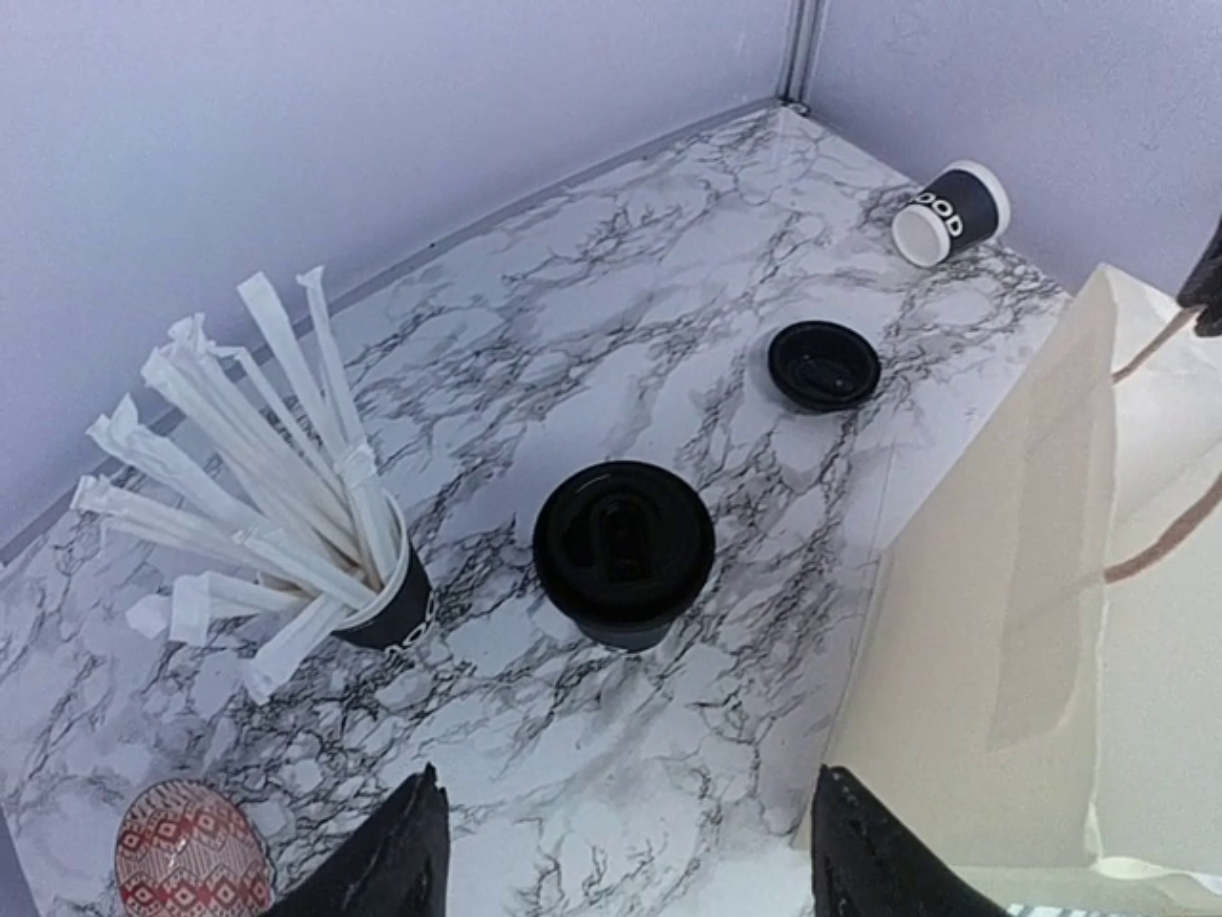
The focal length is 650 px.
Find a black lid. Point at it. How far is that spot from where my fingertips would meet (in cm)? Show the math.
Where the fingertips would meet: at (629, 807), depth ≈ 9.3 cm
Black lid: at (621, 530), depth ≈ 30.3 cm
Ahead = object depth - fingertip depth = 30.3 - 9.3 = 21.0 cm
Right of the fingertips ≈ -0.2 cm
Down from the fingertips ≈ -2.6 cm
Distance = √(ahead² + right² + down²) = √(21.0² + (-0.2)² + (-2.6)²) = 21.2 cm
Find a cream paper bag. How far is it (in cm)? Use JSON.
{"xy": [1028, 715], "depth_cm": 14.7}
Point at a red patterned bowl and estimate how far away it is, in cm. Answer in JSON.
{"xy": [188, 851], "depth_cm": 30.2}
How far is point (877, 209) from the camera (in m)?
0.62
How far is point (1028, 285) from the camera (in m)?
0.57
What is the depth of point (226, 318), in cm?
49.5
